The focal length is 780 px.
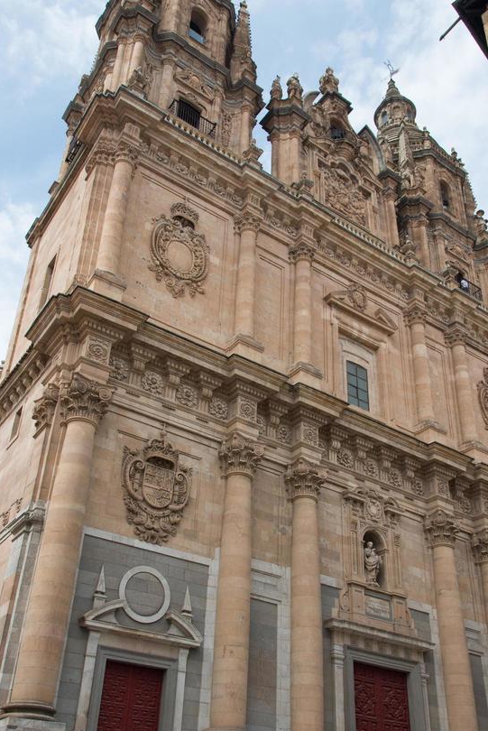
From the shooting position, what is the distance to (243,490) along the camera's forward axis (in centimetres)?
1658

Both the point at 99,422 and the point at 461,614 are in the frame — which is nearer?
the point at 99,422

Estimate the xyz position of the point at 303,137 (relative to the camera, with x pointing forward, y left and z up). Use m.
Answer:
(25.54, -1.96, 7.49)

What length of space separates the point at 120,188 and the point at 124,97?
2.68 meters

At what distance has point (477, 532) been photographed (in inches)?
830

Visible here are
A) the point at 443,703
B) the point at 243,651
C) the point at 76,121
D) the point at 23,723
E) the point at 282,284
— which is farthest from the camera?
the point at 76,121

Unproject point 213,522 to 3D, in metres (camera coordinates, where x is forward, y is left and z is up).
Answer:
(16.43, 0.64, -3.29)

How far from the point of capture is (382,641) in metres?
17.4

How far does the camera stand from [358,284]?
909 inches

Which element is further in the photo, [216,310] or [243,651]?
[216,310]

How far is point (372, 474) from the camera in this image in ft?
64.7

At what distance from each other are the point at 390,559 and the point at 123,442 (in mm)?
7338

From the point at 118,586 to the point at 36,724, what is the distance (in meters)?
2.89

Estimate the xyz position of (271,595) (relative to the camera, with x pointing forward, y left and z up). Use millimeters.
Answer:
(16387, -586, -4793)

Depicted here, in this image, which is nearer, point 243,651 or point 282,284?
point 243,651

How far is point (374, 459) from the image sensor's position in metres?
20.0

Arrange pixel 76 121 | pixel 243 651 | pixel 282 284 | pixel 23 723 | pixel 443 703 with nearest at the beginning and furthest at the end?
pixel 23 723
pixel 243 651
pixel 443 703
pixel 282 284
pixel 76 121

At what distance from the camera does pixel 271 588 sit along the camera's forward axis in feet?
54.0

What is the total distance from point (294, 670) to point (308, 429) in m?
5.40

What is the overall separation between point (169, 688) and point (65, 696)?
200 centimetres

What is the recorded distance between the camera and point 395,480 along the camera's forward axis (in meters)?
20.2

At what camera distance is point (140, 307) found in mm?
17876

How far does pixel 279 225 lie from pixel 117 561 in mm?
11053
